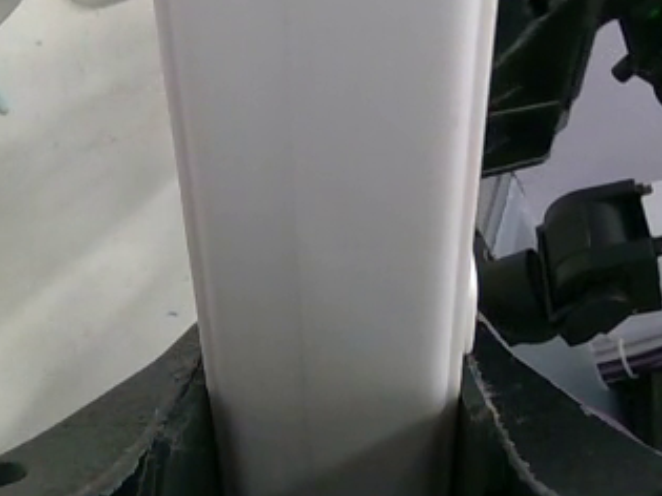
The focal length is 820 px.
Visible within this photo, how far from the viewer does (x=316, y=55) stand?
0.229 feet

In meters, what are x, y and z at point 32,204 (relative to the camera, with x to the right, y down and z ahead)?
(-0.105, -0.016, 0.298)

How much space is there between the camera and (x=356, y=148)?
0.247 ft

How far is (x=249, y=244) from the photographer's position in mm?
82

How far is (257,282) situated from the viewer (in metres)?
0.085

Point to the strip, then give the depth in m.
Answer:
(331, 70), 0.071 m

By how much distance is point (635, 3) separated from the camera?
1.157 feet

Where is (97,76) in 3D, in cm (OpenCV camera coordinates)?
(-9.8, -7.3, 34.8)

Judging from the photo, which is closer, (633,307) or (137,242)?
(137,242)

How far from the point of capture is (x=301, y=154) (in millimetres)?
76

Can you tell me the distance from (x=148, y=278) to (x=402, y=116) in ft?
0.910

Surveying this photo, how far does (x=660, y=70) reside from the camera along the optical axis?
14.46 inches

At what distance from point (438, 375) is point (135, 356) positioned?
0.802ft

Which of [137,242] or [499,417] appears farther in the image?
[137,242]

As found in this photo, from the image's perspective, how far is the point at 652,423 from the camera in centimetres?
86.8

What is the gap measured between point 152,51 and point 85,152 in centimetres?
8.0

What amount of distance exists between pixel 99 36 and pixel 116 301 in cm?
12.0

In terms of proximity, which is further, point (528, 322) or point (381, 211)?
point (528, 322)
